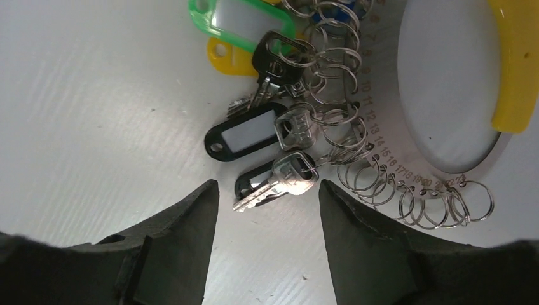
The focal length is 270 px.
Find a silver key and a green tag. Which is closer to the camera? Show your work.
Silver key: at (292, 179), depth ≈ 15.1 cm
Green tag: at (236, 20), depth ≈ 12.1 cm
Compare the depths: 12.1 < 15.1
Closer to the camera: green tag
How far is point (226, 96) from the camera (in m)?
0.139
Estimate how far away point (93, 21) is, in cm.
12.5
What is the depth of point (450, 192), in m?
0.160
